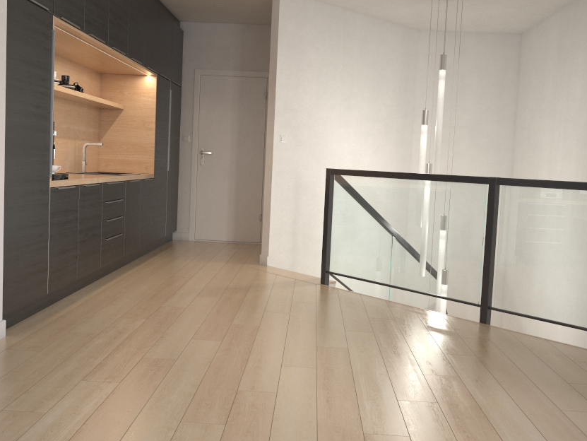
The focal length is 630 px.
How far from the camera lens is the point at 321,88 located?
21.4ft

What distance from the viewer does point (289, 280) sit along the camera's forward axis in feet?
18.1

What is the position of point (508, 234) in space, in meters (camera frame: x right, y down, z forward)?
(1.43, 0.09, 4.20)

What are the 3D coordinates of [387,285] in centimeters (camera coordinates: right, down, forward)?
(74, 51, 494)

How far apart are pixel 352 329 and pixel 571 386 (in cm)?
133

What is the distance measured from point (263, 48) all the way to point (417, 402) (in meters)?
5.70

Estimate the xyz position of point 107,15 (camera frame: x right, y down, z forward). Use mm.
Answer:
(-1470, -1612, 4879)

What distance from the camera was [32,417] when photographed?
2.46 metres

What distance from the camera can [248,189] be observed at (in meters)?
7.80

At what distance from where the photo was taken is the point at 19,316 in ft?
12.4

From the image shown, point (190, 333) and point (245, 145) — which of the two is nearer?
point (190, 333)

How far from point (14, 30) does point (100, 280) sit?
7.62 ft

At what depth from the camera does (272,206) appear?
20.4 feet

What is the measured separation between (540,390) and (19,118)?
312 cm

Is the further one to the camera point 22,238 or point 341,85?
point 341,85

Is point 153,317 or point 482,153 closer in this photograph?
point 153,317

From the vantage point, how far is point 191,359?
10.7 ft

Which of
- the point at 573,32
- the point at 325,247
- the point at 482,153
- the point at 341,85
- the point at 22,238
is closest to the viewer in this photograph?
the point at 22,238

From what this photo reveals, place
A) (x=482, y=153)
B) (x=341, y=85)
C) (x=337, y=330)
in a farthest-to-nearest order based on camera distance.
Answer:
1. (x=482, y=153)
2. (x=341, y=85)
3. (x=337, y=330)

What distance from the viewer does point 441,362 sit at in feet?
11.2

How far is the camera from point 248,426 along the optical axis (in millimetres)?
2477

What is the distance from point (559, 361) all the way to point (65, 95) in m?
4.24

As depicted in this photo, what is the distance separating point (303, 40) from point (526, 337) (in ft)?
12.1
